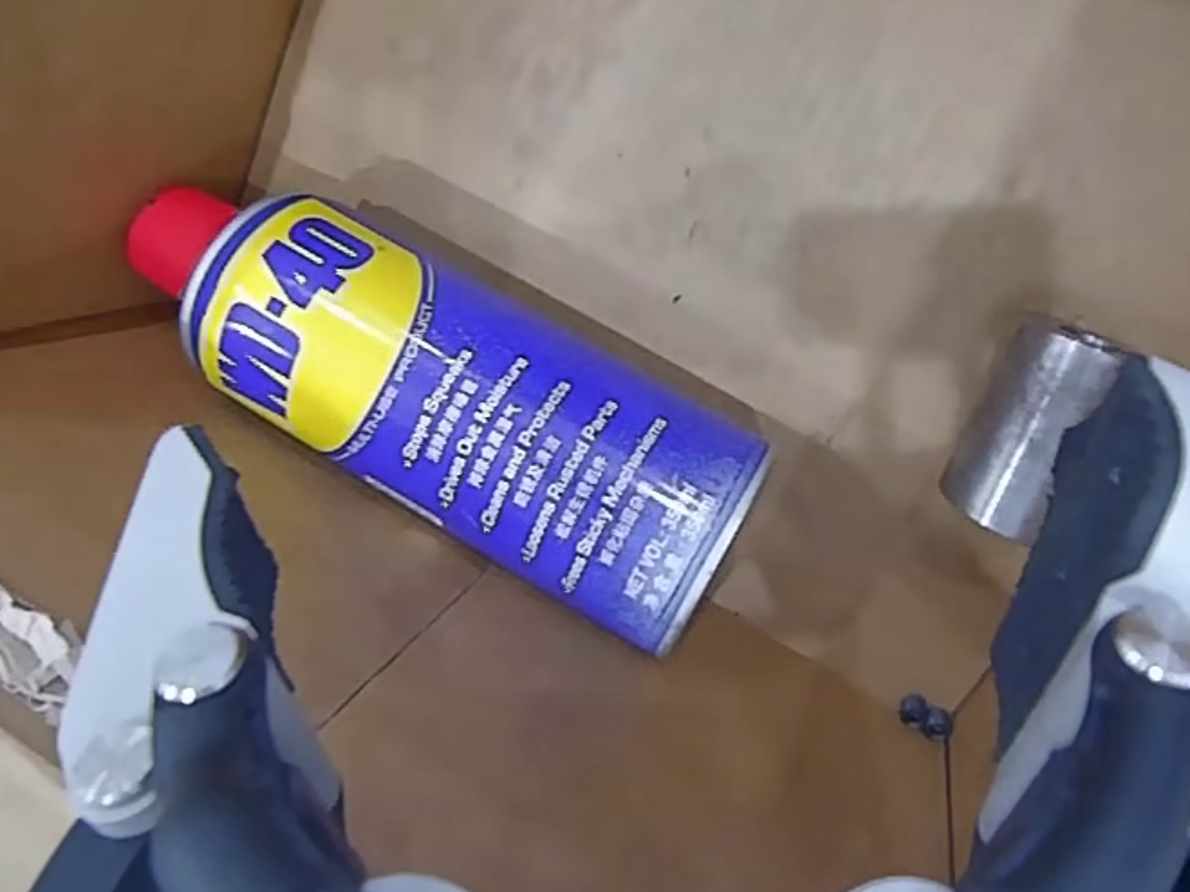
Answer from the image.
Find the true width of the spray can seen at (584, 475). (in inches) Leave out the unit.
2.4

